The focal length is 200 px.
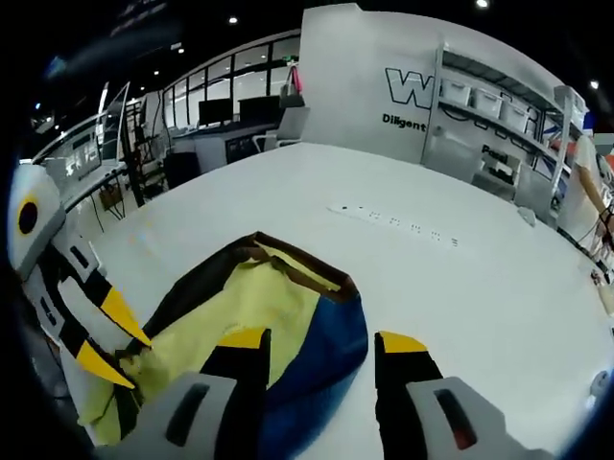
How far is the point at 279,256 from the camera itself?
0.240 m

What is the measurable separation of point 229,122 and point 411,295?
314.2 cm

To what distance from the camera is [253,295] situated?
210 mm

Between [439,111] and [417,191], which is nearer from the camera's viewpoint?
[417,191]

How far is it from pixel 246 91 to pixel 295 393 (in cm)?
437.6

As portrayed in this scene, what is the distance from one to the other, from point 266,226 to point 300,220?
0.060 metres

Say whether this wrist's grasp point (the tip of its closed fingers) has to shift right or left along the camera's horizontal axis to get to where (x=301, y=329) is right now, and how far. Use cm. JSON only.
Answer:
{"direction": "left", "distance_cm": 2.8}

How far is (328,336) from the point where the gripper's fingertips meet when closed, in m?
0.059

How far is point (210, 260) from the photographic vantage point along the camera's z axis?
0.720ft

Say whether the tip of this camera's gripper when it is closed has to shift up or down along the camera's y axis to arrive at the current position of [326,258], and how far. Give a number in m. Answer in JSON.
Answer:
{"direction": "up", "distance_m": 0.030}

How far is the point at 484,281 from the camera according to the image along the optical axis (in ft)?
0.789

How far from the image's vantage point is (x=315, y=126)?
2407 mm

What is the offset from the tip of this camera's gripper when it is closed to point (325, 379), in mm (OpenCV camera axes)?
(-6, 61, 11)

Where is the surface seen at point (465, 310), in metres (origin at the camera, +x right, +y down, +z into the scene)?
(0.190, 0.092, 0.200)

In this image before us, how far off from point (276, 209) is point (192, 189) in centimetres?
28.8

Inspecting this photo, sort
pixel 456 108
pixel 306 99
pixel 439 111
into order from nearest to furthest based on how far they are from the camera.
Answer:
1. pixel 456 108
2. pixel 439 111
3. pixel 306 99

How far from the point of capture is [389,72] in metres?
1.672

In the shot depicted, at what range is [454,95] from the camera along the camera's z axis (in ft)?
3.791

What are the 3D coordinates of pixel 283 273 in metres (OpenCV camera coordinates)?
(-0.043, 0.041, 0.241)

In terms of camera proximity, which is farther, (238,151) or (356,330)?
(238,151)

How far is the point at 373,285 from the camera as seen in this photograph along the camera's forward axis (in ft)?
0.783

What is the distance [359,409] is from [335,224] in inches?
10.88

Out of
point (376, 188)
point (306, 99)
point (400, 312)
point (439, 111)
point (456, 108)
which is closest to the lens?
point (400, 312)

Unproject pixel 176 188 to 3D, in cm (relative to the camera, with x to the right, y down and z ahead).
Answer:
(-41.9, -15.2, 47.3)

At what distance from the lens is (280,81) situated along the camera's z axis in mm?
2671

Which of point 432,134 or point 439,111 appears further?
point 439,111

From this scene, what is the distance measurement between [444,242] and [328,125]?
8.289ft
